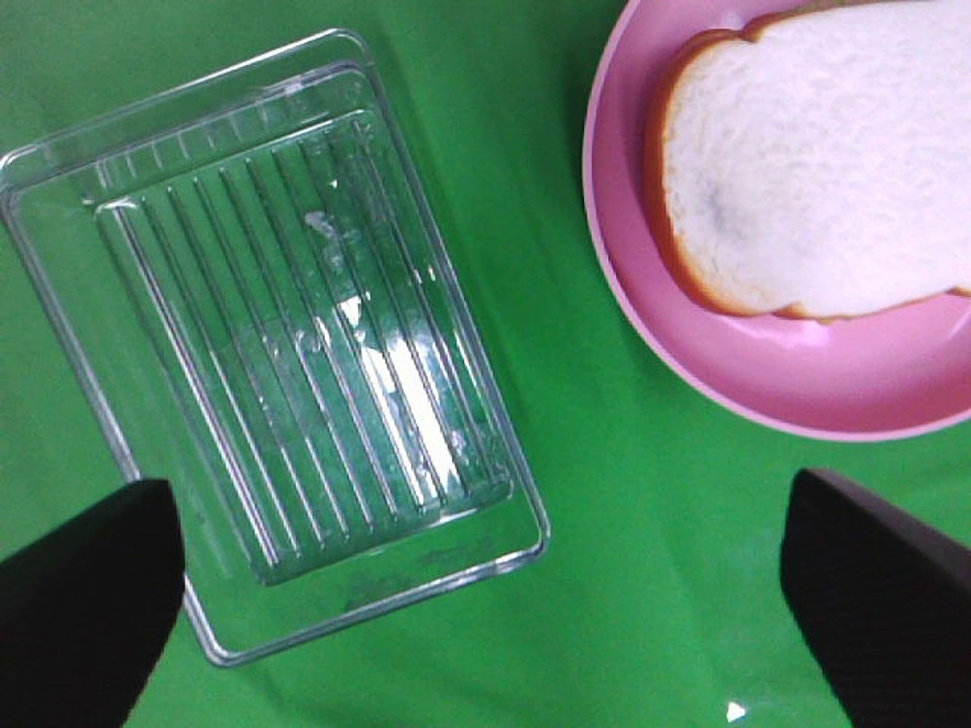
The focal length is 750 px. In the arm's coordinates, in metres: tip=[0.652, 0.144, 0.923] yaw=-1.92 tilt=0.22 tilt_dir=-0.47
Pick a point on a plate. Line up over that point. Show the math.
Plate: pixel (885, 375)
Going straight down, the gripper lands at: (461, 339)
Offset right in the picture ≈ 0.171 m
Offset up in the picture ≈ -0.010 m
Picture right, in the arm's axes = (cos(yaw), sin(yaw)) = (cos(-1.92), sin(-1.92)) = (-0.342, -0.940)
Picture up, in the arm's axes = (-sin(yaw), cos(yaw)) = (0.940, -0.342)
Move = offset right × picture right + offset up × picture up = 0.171 × (-0.342, -0.940) + (-0.010) × (0.940, -0.342) = (-0.068, -0.157) m
New position = tip + move = (0.652, 0.144) + (-0.068, -0.157) = (0.584, -0.013) m
Length of the move = √((-0.068)² + (-0.157)²) = 0.171 m
Lined up before moving (within 0.02 m)? 0.171 ≥ 0.02, so no
